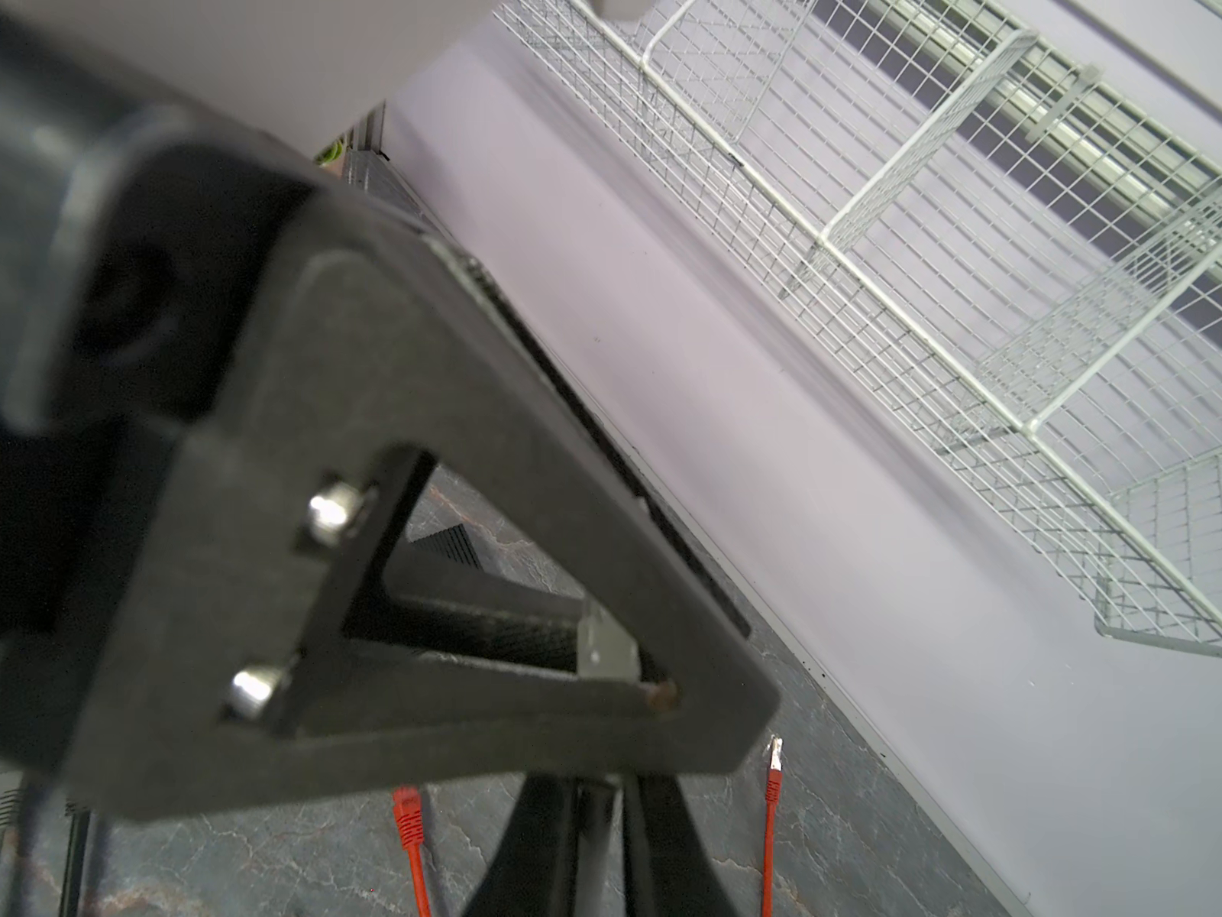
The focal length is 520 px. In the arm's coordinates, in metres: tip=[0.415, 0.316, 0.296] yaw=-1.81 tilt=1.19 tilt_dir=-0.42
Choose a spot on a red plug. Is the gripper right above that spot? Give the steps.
Red plug: at (417, 870)
Where the gripper would land: (589, 735)
Error right in the image ≈ 0.016 m (measured in the arm's xy plane; from this camera angle, the point appears left of the landing spot)
Error up in the image ≈ -0.011 m
Image right, in the arm's axes = (cos(yaw), sin(yaw)) = (cos(-1.81), sin(-1.81)) = (-0.237, -0.972)
Image up, in the arm's axes = (-sin(yaw), cos(yaw)) = (0.972, -0.237)
Move = error right × image right + error up × image up = 0.016 × (-0.237, -0.972) + (-0.011) × (0.972, -0.237) = (-0.014, -0.013) m
Goal = tip + move = (0.415, 0.316) + (-0.014, -0.013) = (0.401, 0.303) m
Length of the move = √((-0.014)² + (-0.013)²) = 0.019 m
Lined up (within 0.02 m)? 0.019 < 0.02, so yes
